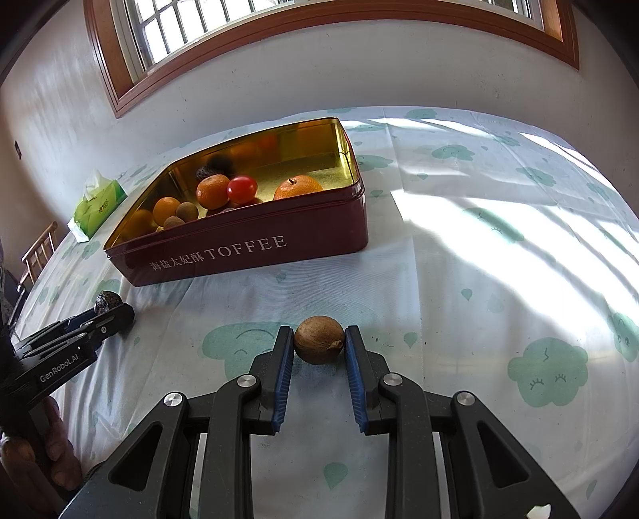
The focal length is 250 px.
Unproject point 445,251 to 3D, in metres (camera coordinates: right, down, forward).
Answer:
(0.087, -0.014, 0.153)

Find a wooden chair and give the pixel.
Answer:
(40, 248)

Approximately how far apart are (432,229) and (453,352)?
9.5 centimetres

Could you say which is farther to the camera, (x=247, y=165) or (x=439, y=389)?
(x=247, y=165)

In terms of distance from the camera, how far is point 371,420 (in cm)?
6.2

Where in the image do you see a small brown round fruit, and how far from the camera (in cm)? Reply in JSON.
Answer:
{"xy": [318, 339], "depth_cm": 10.9}

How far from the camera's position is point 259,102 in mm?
541

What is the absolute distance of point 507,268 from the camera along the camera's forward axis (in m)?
0.133

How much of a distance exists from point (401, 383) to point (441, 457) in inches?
2.15

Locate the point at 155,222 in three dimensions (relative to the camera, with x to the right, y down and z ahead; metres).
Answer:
(-0.189, -0.057, 0.236)

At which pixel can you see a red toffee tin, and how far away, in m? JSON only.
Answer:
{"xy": [240, 256], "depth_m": 0.168}

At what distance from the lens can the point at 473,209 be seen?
17.5 centimetres

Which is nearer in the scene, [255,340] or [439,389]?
[439,389]

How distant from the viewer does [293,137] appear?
262 millimetres

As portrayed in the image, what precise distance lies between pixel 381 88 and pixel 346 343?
0.608m

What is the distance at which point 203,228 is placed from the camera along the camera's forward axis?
5.84 inches

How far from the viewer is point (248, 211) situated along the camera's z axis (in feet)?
0.461

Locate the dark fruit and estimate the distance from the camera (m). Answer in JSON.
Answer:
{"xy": [107, 300], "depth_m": 0.156}

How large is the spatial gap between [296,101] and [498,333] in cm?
65.4

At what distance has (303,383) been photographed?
0.118 metres

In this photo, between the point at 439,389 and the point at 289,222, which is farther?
the point at 289,222
